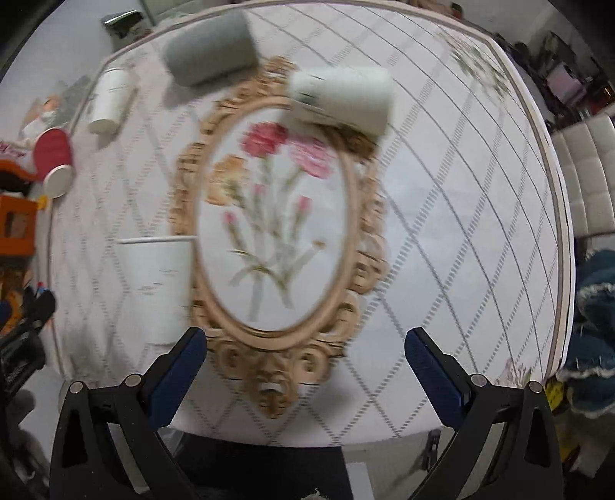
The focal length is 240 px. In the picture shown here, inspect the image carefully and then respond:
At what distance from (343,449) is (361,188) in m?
0.25

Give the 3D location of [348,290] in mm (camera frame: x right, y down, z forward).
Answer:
(34, 23, 188)

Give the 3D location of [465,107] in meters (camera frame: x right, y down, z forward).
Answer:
(0.189, -0.183, 0.187)

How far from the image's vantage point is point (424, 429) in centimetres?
18.0

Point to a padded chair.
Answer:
(588, 185)

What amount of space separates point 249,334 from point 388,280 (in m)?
0.12

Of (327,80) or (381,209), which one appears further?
(381,209)

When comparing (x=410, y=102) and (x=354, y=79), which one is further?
(x=410, y=102)

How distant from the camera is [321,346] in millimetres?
188

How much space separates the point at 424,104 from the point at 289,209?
7.42 inches

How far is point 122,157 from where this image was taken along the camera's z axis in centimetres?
20.1

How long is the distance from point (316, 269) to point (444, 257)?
116mm

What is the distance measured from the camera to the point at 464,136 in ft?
0.61

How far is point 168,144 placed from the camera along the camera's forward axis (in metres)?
0.20

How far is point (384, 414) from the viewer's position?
183 mm

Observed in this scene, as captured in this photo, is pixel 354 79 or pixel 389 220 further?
pixel 389 220

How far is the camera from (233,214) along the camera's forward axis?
19.3cm

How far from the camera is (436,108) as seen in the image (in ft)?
0.62
